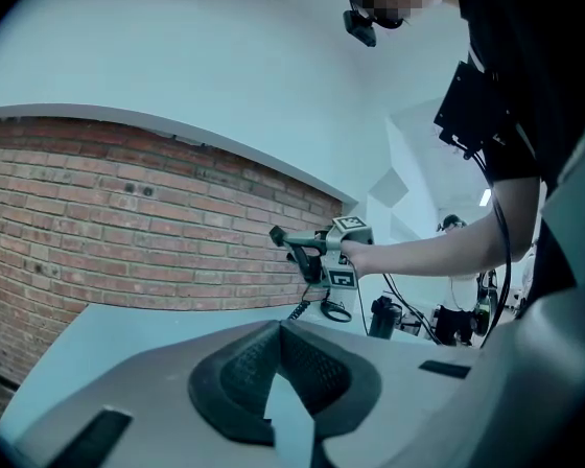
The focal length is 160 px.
Which of pixel <202, 301> and pixel <382, 226> is at the greater distance from the camera?
Pixel <382, 226>
Pixel <382, 226> from the lifted handset @ <297, 242>, distance?
99.5 centimeters
How much distance separates the camera from the lifted handset @ <297, 242>?
34.1 centimeters
What's the depth of pixel <223, 145> in this frame?
53.3 centimeters
Judge whether pixel <144, 199> lies more than 20 centimeters away from the camera. Write 1 for yes and 0 for no.
1
Work out how far pixel <144, 199> is from pixel <168, 322>.
45.2 centimeters
What's the depth of pixel <168, 322> in this frame?
40.7 centimeters
Quick one: depth of pixel <172, 199>?
49.4 centimeters
